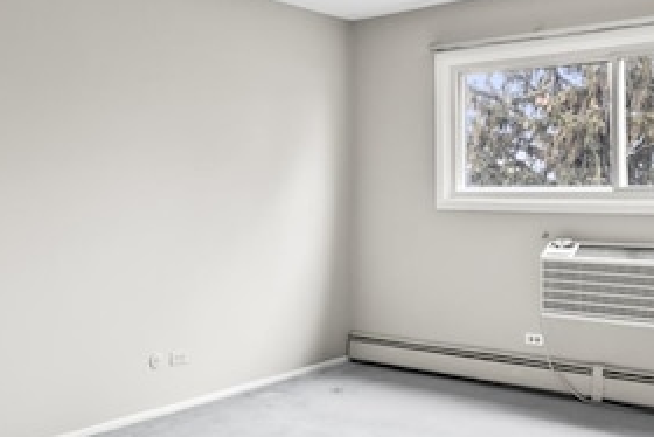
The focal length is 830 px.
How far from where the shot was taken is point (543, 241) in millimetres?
4802

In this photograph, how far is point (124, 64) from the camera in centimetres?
416

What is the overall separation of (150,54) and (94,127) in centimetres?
52

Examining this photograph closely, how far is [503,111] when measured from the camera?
508 centimetres

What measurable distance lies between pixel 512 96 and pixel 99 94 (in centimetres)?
247

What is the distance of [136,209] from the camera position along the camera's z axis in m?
4.25

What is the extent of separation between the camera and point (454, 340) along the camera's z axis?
5187mm

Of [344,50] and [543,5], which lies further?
[344,50]

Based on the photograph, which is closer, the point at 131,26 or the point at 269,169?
the point at 131,26

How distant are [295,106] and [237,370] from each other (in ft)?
5.45

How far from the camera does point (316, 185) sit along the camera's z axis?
539 cm

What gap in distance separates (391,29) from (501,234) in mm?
1572

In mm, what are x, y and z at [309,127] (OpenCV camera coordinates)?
(-111, -591, 5319)

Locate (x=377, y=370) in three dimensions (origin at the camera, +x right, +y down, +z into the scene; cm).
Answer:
(33, 98, 541)

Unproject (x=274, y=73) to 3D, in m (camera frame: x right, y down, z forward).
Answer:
(-0.32, -0.89, 5.05)

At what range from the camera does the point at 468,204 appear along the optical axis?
5.08m

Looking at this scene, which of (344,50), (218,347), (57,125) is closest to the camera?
(57,125)

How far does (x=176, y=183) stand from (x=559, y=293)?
2188mm

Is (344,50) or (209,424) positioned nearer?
(209,424)

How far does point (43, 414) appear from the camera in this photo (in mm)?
3856

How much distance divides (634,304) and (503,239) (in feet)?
2.98

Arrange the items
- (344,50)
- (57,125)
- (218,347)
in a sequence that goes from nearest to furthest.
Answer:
(57,125)
(218,347)
(344,50)

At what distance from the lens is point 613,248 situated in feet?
14.7
